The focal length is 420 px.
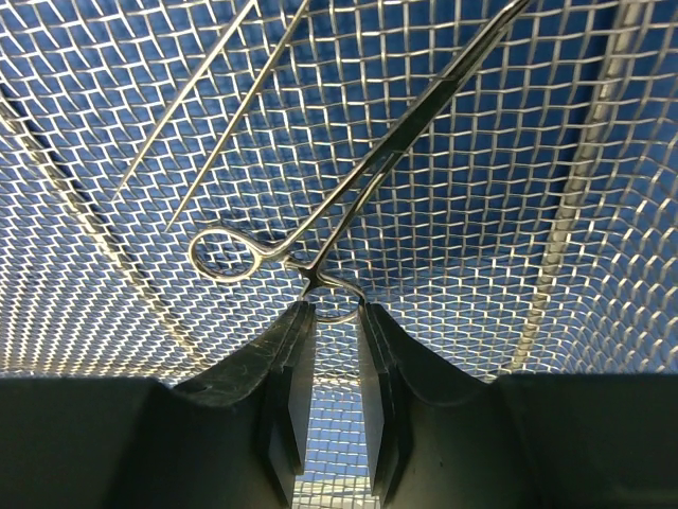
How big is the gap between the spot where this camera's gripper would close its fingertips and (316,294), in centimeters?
0.9

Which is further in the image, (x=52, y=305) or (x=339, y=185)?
(x=52, y=305)

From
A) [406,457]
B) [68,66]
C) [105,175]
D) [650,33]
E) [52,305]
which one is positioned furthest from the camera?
[52,305]

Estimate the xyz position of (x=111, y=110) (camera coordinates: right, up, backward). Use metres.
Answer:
(-0.060, 0.038, -0.111)

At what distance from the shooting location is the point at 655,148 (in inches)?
3.85

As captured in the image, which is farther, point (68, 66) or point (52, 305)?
point (52, 305)

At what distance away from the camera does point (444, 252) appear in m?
0.133

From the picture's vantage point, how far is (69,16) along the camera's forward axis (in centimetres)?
9.4

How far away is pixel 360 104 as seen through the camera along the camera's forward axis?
10.0 centimetres

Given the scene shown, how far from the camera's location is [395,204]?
121 mm

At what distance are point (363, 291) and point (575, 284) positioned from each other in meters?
0.070

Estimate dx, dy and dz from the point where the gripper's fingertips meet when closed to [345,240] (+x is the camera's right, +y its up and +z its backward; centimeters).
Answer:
(0.6, 2.3, 1.5)

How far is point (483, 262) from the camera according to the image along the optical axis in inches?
5.26

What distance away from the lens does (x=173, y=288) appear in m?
0.170

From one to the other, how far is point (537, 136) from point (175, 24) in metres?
0.088

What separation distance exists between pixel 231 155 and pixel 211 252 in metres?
0.045

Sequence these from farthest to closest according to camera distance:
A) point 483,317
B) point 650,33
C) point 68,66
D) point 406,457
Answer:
point 483,317 → point 68,66 → point 650,33 → point 406,457

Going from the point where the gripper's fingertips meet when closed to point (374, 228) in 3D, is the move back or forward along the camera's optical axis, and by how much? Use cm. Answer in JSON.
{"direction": "back", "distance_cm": 2.0}

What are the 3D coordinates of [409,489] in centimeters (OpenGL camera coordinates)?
(1.2, -3.8, -6.6)

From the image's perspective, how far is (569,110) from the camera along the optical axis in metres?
0.095

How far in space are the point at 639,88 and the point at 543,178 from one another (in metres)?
0.027

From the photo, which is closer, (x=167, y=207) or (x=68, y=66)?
(x=68, y=66)

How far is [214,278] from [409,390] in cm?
10.9

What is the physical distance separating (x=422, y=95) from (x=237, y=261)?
85 mm

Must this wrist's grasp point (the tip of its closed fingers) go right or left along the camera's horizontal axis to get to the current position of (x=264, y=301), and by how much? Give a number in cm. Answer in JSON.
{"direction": "left", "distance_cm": 2.6}

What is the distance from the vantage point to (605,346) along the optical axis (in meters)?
0.138

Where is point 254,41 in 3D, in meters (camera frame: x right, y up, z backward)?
(-0.018, 0.047, -0.093)
